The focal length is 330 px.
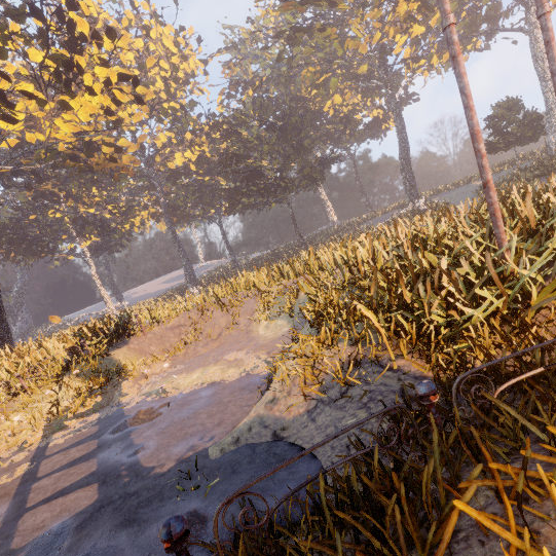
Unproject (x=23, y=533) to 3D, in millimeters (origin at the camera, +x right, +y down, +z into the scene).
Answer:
(-3762, 3809, 4957)

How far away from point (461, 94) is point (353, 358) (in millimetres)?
4663

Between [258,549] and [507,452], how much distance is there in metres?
1.83

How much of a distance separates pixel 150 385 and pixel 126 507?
6.20 meters

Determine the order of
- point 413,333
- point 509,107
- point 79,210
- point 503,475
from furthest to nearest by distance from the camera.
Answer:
point 79,210, point 509,107, point 413,333, point 503,475

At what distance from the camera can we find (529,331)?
3.64m

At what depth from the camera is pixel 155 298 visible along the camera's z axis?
5188 centimetres

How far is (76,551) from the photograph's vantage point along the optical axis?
164 inches

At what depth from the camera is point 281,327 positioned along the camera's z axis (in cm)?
1193

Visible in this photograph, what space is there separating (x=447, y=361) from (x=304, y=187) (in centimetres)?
3474

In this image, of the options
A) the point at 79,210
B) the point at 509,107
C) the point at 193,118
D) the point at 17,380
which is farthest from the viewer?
the point at 79,210

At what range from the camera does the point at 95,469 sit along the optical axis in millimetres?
6331

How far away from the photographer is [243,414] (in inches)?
259

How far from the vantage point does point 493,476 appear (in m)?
1.74

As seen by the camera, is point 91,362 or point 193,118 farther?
point 193,118

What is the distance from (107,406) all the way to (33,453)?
2263mm

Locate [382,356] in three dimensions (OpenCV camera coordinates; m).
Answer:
(1.67, 1.25, 5.06)

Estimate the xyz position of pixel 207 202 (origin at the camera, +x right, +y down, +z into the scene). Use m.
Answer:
(-9.97, -10.56, 48.18)

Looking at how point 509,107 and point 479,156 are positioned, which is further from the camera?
point 509,107

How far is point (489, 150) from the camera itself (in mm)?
28732

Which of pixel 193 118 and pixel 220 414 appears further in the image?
pixel 193 118

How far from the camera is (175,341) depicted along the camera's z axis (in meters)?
13.7

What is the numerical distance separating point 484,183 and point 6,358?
67.1 ft
